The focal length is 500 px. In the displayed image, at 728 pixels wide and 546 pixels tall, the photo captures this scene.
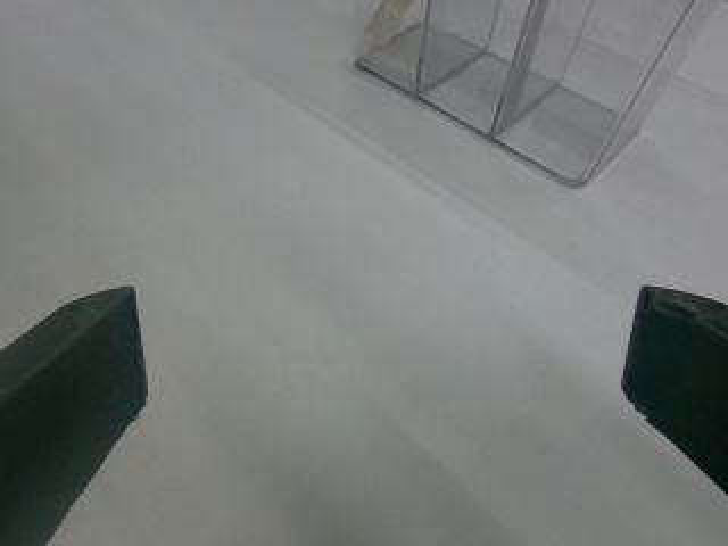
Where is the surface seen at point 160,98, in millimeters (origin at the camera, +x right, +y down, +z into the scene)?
(-96, -82, 227)

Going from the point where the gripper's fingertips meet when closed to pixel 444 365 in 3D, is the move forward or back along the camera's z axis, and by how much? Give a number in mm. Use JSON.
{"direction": "forward", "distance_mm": 40}

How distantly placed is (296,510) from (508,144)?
162 mm

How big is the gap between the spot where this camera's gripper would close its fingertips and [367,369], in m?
0.044

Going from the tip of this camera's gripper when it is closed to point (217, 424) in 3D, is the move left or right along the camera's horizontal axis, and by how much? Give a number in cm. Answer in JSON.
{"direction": "left", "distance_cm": 4.4}

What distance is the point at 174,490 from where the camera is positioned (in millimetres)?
127

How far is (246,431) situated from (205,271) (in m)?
0.059

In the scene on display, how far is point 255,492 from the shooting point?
0.128 m

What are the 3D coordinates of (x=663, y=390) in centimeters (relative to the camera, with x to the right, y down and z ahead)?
(4.9, 1.9, 8.4)

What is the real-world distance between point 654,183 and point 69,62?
28.0 centimetres

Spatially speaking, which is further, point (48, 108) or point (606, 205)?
point (48, 108)

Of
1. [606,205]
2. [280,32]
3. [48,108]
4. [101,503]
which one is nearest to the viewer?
[101,503]

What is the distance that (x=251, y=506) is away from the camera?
0.126 meters

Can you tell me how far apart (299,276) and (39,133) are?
143mm

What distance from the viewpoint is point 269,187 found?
19.5 cm

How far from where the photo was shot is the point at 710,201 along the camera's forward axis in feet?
0.657

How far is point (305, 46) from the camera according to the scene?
0.257 meters

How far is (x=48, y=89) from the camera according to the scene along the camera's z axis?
23.0cm

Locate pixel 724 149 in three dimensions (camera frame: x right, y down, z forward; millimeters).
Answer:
(154, -53, 219)

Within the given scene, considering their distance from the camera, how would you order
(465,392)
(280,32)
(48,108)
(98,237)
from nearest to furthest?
(465,392), (98,237), (48,108), (280,32)

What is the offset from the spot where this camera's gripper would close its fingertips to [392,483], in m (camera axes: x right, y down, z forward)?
(0.005, 0.050, 0.019)

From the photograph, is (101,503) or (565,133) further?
(565,133)

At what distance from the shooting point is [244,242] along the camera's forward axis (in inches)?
7.00

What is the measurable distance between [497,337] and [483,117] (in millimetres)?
100

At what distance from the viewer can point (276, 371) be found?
5.85 inches

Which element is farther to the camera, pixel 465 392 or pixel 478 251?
pixel 478 251

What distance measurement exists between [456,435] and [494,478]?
0.048 ft
